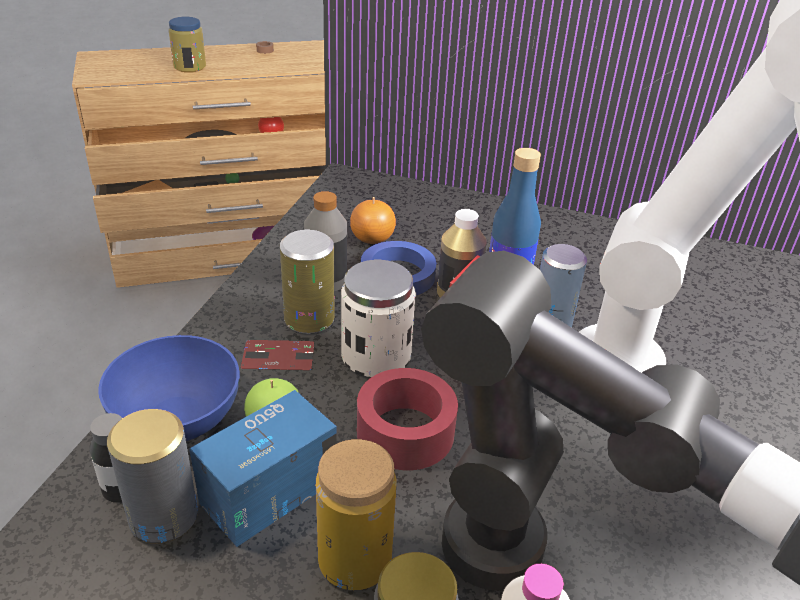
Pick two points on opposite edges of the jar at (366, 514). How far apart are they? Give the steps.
Actual size ≈ 6.6 cm
Opposite edges: (317, 514), (394, 514)
Size in pixels = 394 - 317 = 77 px
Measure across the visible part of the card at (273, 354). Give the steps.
Actual size ≈ 8.5 cm
Opposite edges: (243, 354), (312, 354)
Size in pixels = 312 - 243 = 69 px
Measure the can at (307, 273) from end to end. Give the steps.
Actual size ≈ 13.2 cm
Opposite edges: (307, 230), (307, 333)
Size in pixels = 333 - 230 = 103 px
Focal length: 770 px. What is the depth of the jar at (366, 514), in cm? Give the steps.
Distance from the camera = focal length * actual size / size in pixels = 770 * 6.6 / 77 = 66.0 cm
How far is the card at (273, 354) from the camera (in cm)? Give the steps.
Distance from the camera = focal length * actual size / size in pixels = 770 * 8.5 / 69 = 94.9 cm
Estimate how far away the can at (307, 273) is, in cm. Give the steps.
Distance from the camera = focal length * actual size / size in pixels = 770 * 13.2 / 103 = 98.7 cm
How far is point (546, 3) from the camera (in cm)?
111.3
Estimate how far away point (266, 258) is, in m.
1.13
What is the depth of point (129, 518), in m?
0.73
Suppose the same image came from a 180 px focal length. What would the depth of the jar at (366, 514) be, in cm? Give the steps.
Distance from the camera = focal length * actual size / size in pixels = 180 * 6.6 / 77 = 15.4 cm
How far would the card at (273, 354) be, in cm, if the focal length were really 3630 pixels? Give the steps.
Distance from the camera = focal length * actual size / size in pixels = 3630 * 8.5 / 69 = 447.2 cm
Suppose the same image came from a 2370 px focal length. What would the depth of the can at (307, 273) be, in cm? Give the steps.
Distance from the camera = focal length * actual size / size in pixels = 2370 * 13.2 / 103 = 303.7 cm
